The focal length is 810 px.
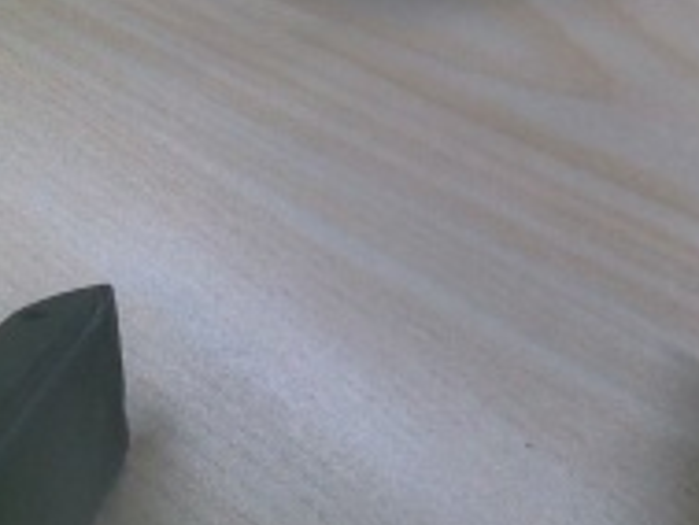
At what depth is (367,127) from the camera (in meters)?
0.128

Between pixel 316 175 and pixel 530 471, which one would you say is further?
pixel 316 175

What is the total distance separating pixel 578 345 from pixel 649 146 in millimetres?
37

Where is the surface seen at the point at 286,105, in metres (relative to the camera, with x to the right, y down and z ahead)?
(-0.010, -0.025, 0.131)

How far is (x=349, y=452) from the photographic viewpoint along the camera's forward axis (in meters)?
0.103

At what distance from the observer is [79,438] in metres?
0.078

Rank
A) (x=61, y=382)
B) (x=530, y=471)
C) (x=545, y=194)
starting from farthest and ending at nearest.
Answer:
(x=545, y=194) → (x=530, y=471) → (x=61, y=382)

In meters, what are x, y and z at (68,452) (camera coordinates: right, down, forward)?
(-0.026, 0.018, 0.075)

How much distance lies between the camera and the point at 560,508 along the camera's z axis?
0.098m

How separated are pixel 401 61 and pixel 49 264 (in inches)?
2.55

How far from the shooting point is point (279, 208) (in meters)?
0.121

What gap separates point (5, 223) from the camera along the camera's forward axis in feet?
0.400

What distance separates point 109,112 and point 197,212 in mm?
25

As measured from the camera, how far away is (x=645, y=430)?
10.3 centimetres

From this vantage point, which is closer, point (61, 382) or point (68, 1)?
point (61, 382)

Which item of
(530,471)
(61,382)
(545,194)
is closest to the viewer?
(61,382)

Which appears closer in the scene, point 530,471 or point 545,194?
point 530,471

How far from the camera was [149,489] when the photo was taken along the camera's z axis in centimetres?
10.1

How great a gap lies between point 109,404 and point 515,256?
2.37 inches

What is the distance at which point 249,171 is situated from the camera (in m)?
0.125

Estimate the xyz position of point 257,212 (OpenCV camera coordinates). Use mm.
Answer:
(-14, -7, 121)

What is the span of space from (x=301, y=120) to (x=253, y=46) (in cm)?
1.8
